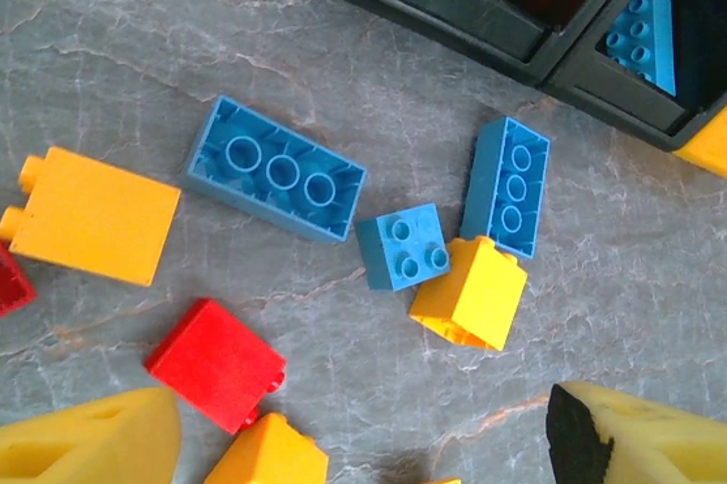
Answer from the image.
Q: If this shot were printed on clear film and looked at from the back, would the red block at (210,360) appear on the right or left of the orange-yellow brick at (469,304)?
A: Right
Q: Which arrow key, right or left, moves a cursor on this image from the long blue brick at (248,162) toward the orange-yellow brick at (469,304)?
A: Right
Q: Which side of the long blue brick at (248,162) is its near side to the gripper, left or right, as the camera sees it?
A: Right
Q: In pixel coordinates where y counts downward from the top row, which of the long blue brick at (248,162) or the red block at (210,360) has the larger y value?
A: The red block
